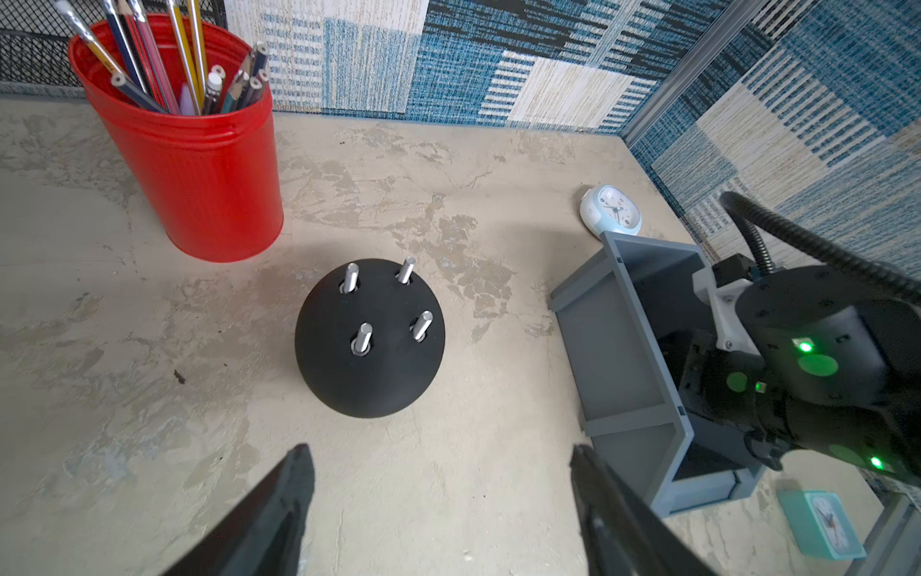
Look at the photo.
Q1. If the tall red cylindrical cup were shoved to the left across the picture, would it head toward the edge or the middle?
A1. the edge

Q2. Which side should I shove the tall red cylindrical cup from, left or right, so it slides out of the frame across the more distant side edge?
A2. left

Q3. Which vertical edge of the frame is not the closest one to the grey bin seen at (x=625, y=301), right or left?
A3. left

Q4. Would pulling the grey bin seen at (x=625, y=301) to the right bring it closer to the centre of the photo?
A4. no

